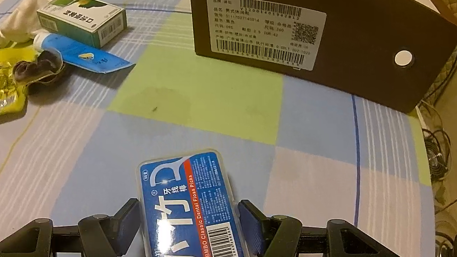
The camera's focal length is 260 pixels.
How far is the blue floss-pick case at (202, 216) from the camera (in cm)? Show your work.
True span ≈ 4.6 cm
Opposite edges: (143, 226), (234, 212)
Apparent span = √((234 - 143)² + (226 - 212)²) = 92 px
Distance from the camera = focal length × true span / apparent span = 260 × 4.6 / 92 = 13.0 cm
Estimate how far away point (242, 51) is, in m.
0.237
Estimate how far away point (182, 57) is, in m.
0.262
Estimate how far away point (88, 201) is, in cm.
18.3
